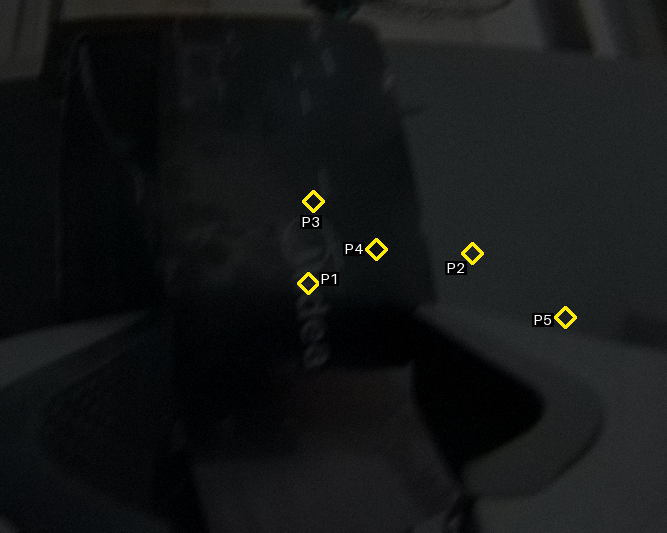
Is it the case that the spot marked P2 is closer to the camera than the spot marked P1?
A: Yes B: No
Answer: B
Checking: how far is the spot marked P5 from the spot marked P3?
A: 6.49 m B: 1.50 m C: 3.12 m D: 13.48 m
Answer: B
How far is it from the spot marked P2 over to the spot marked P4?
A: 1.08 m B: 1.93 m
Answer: A
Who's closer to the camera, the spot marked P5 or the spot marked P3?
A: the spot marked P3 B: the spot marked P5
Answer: A
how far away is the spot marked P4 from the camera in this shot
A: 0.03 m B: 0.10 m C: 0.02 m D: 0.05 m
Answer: B
